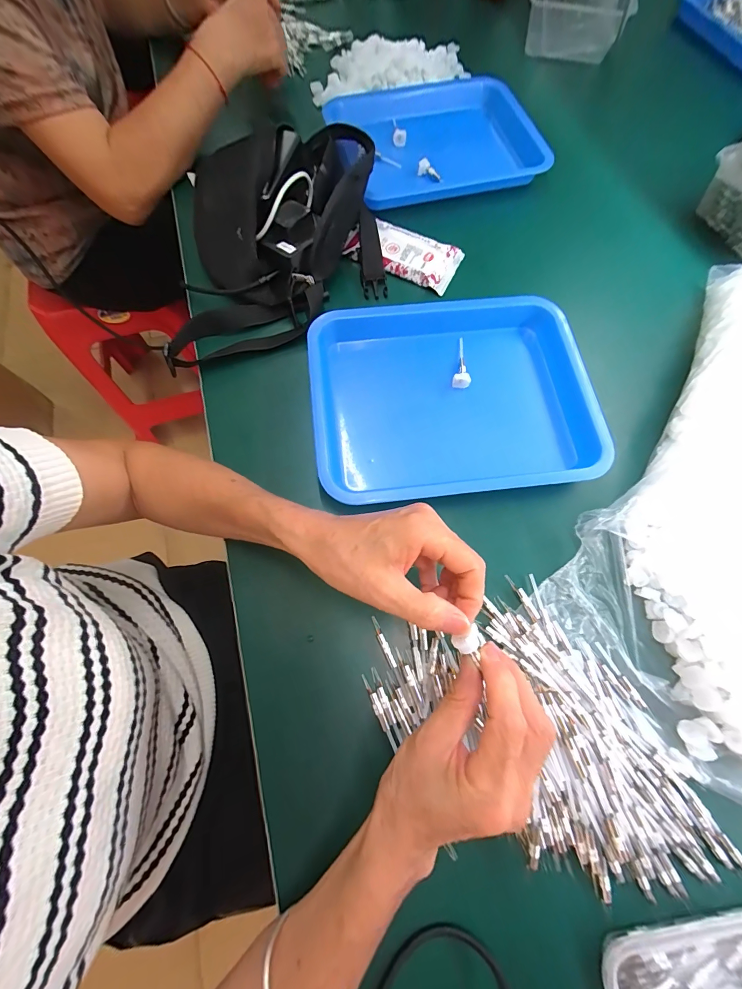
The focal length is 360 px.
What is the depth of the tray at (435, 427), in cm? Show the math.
Opposite edges: (312, 423), (596, 394)
True size ≈ 29.7 cm
Size in pixels = √((596 - 312)² + (423 - 394)²) = 285 px
Depth = focal length × true size / size in pixels = 360 × 29.7 / 285 = 37.5 cm
